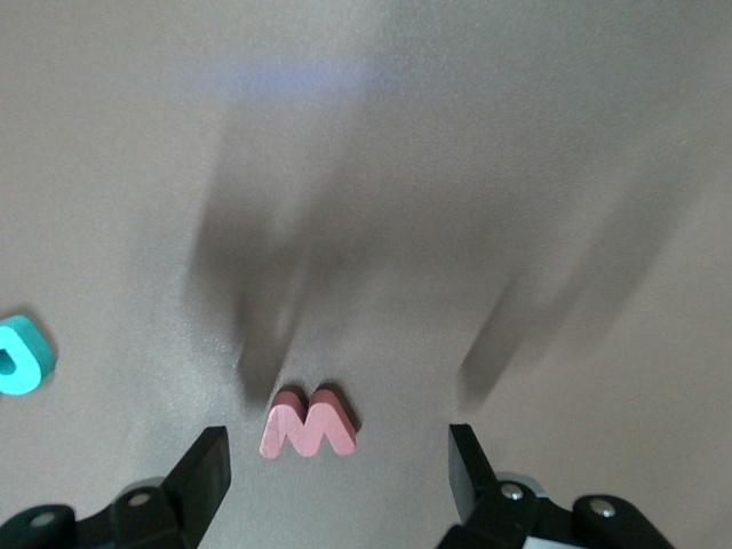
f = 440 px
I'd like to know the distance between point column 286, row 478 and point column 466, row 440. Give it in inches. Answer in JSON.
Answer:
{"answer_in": 3.2}
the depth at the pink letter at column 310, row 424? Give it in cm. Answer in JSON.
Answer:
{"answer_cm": 15.9}
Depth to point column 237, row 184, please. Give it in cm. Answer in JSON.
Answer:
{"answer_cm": 13.8}
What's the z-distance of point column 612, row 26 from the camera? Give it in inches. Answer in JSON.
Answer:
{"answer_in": 4.9}
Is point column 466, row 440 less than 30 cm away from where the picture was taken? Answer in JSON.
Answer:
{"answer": true}
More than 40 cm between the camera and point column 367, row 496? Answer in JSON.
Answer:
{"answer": false}
